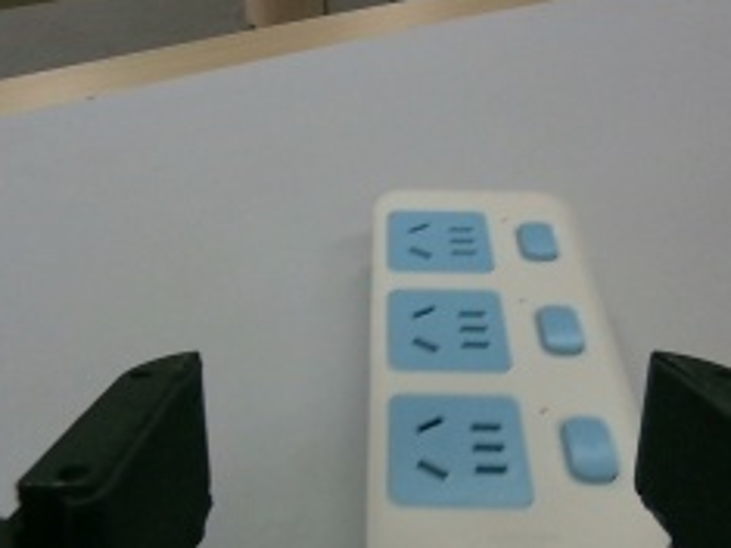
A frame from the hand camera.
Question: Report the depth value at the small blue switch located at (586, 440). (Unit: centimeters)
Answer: 17.6 centimetres

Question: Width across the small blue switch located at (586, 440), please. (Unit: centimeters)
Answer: 1.3 centimetres

